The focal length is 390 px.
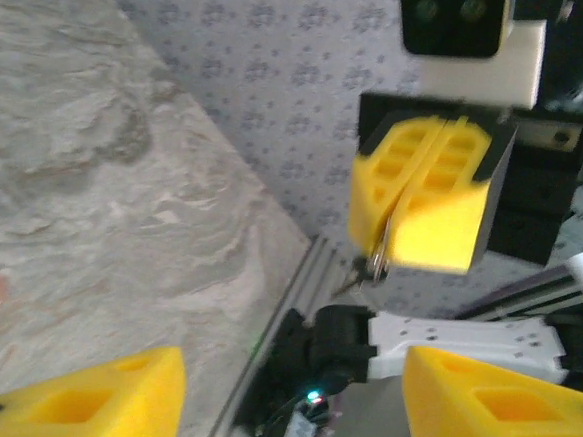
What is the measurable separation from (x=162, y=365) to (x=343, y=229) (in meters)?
0.697

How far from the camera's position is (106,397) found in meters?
0.069

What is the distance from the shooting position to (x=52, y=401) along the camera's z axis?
6.7 centimetres

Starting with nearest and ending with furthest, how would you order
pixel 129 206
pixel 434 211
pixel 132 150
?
pixel 434 211 < pixel 129 206 < pixel 132 150

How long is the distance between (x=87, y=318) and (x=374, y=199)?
1.118ft

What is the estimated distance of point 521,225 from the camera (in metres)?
0.178

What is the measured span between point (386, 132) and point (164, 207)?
0.403 meters

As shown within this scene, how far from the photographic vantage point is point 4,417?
0.060 meters

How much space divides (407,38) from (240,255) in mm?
445

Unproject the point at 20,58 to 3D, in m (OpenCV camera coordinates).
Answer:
(-0.317, -0.187, 0.452)

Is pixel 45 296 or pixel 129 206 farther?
pixel 129 206

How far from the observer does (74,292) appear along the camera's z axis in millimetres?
375

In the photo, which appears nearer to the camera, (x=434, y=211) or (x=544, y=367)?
(x=434, y=211)

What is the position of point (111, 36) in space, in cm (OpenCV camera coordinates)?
(-27.3, -27.6, 58.9)

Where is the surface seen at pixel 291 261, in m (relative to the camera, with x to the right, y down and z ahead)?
(0.000, 0.073, 0.664)

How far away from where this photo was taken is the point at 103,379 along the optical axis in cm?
7.3

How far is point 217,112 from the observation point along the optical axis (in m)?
0.736

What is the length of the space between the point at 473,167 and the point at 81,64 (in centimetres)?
54.6

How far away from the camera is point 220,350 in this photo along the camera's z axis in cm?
47.1

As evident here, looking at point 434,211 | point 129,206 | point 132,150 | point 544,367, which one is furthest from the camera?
point 132,150

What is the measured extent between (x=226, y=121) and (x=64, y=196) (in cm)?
38.1

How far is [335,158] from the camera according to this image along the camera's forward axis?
70.5 centimetres

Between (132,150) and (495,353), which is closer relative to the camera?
(495,353)
